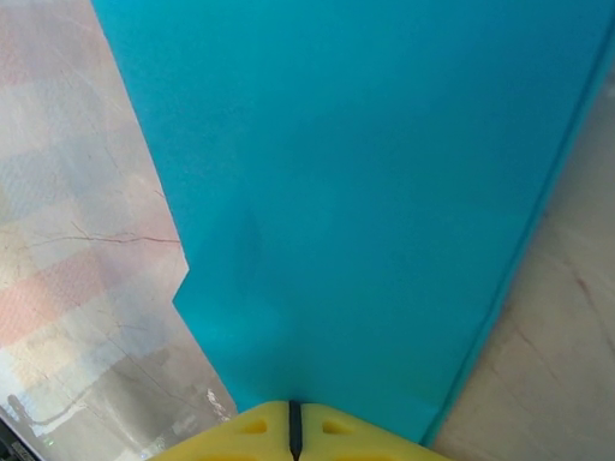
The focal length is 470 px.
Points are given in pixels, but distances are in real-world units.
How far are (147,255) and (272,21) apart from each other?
65 millimetres

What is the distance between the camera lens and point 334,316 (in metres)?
0.074

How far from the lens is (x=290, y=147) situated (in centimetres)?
6.6

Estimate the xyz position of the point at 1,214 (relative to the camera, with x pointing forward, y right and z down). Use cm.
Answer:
(16.0, -10.6, -0.6)

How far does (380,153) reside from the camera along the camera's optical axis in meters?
0.057

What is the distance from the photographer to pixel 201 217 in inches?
3.37

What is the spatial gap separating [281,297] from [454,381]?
3.0cm

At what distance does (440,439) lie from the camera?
0.238 feet

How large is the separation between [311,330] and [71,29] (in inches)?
2.76

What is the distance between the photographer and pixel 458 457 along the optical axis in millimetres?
72

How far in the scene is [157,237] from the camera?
0.099m

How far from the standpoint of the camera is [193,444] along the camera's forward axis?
7.0cm

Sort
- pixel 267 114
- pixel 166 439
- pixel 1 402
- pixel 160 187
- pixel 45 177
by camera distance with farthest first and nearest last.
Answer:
1. pixel 1 402
2. pixel 166 439
3. pixel 45 177
4. pixel 160 187
5. pixel 267 114

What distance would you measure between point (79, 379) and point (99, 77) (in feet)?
0.491

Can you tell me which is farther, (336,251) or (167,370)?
(167,370)

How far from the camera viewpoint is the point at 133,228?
0.342 feet

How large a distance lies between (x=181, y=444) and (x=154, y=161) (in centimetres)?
5.0

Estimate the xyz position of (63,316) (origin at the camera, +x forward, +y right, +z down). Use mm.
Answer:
(167, -89, 31)

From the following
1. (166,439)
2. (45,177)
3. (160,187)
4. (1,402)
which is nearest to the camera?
(160,187)

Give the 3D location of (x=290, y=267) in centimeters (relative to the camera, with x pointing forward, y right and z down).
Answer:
(7.6, -0.3, 0.6)

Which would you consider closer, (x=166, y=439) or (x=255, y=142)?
(x=255, y=142)

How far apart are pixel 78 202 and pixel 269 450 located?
81 millimetres
